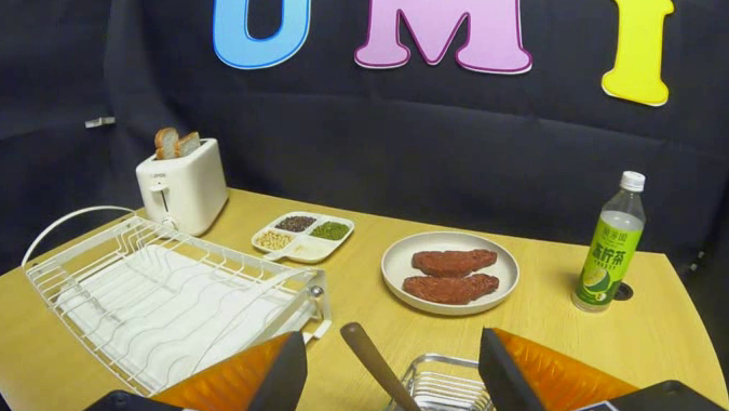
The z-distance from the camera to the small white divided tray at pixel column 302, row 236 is 58.7 cm.
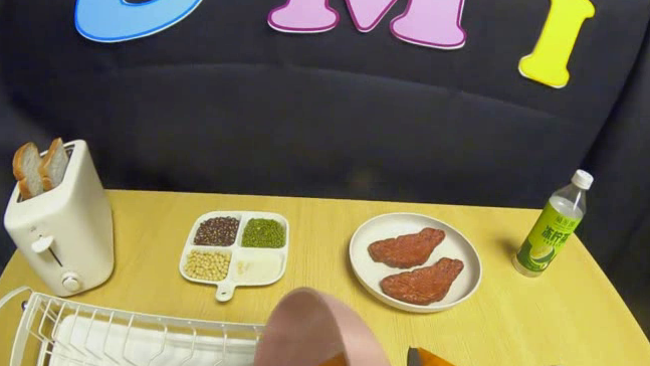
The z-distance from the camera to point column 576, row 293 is 39.8 cm.
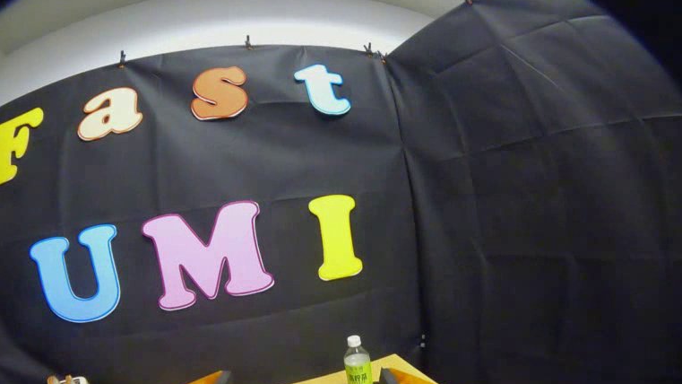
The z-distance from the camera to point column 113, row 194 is 67.7 cm.
